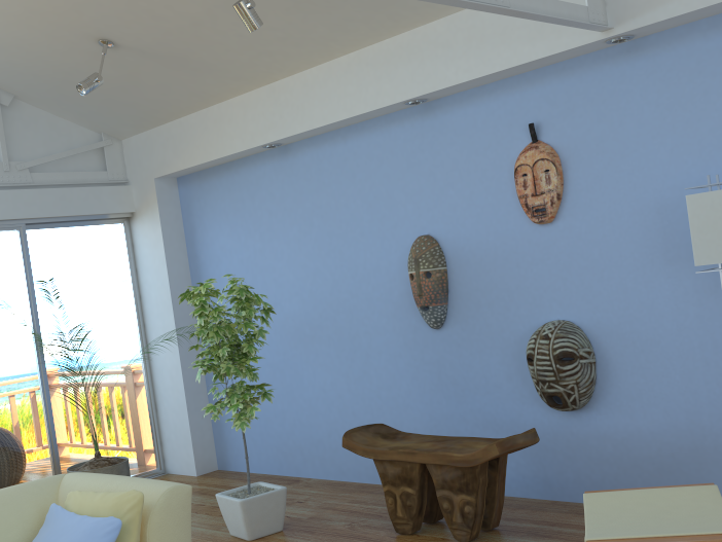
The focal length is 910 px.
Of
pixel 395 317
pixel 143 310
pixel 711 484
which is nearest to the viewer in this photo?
pixel 711 484

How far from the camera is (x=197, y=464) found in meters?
6.61

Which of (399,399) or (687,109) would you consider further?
(399,399)

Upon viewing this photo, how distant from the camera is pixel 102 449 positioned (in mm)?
6524

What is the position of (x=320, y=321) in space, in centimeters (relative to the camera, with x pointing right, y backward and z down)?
(-26, -584, 32)

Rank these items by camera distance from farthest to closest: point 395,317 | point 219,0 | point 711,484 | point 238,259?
point 238,259, point 395,317, point 219,0, point 711,484

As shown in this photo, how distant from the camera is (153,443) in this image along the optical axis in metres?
6.84

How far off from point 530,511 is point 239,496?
1.52 meters

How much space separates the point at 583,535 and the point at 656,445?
0.58 m

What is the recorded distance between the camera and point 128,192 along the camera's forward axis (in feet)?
22.2

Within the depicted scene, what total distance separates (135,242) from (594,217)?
12.1 feet

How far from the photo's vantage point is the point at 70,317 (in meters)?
6.45

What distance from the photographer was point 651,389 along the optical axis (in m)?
4.36

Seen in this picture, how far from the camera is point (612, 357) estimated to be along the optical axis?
448 cm

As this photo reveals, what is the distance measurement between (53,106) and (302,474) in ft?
10.2

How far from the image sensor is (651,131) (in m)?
4.25

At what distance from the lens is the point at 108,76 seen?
580cm

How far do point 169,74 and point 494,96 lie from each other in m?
2.11

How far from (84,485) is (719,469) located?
110 inches

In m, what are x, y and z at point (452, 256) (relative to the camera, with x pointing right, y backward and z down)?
(0.50, -5.08, -0.08)

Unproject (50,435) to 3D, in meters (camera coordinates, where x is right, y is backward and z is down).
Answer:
(-2.14, -6.18, 1.14)

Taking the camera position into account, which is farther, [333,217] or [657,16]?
[333,217]
